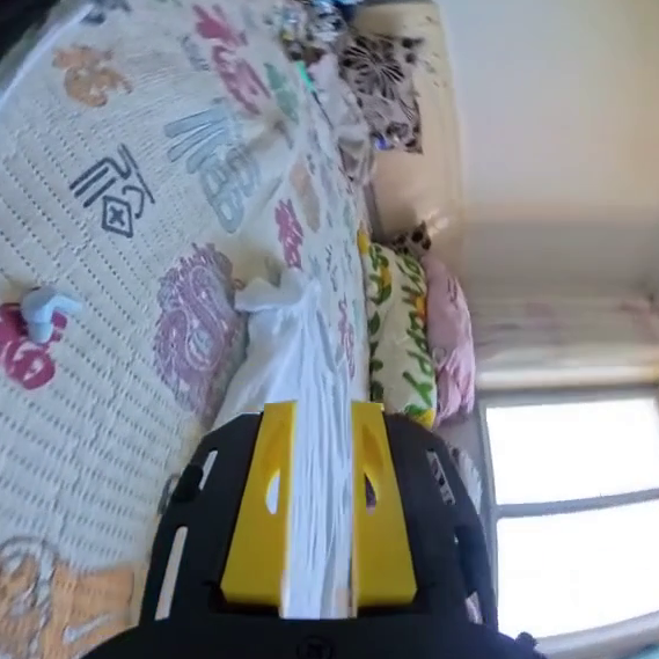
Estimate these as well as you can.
Give the depth of pixel 190,390 relative to the camera. Measure in inches.

roughly 9.0 in

So how far is pixel 100,573 from pixel 388,349, in inches?

roughly 46.4 in

Pixel 495,293 and pixel 190,390: distance, in inches?

roughly 87.4 in

depth from camera for pixel 388,349
Measure in inches.

roughly 48.7 in

Camera distance of pixel 250,573, in inches?

roughly 2.2 in

How far does the camera sit from pixel 495,293, in inches?

roughly 81.1 in

